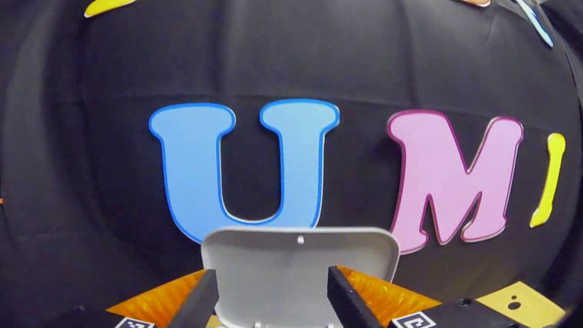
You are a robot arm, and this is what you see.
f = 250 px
> Estimate the true distance between the point at [185, 87] and the point at [357, 74]. Roughly is fine.
0.30 m
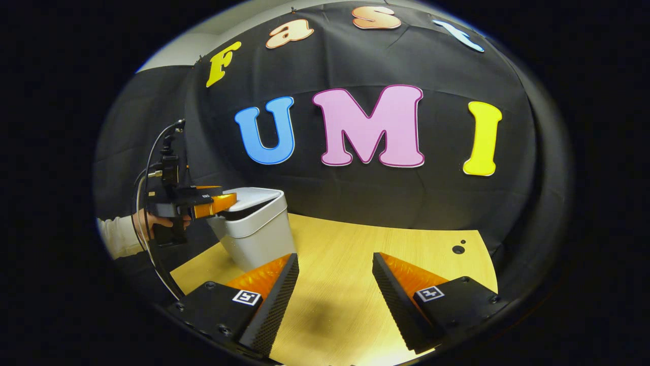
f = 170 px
> Estimate the true distance between the point at [430, 109] and the point at [222, 262]. Roughly is fine.
1.06 m
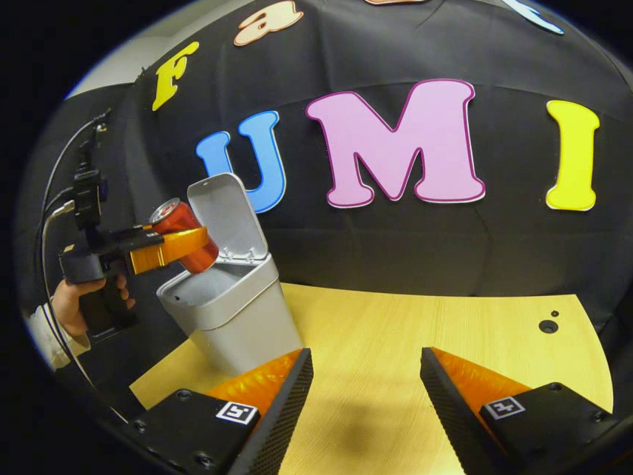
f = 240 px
> Estimate the true distance between the point at [453, 210] and the point at [407, 194]. Roughly is fine.
0.12 m
